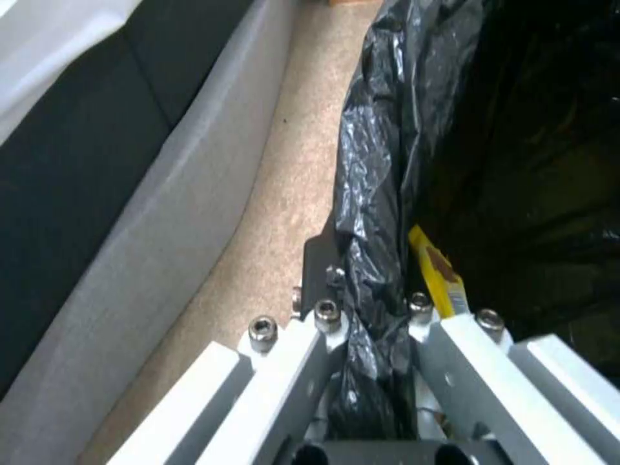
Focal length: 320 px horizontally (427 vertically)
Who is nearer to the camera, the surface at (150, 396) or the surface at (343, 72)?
surface at (150, 396)
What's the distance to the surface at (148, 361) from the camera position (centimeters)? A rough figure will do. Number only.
50
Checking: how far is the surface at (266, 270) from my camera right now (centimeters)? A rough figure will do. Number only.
53
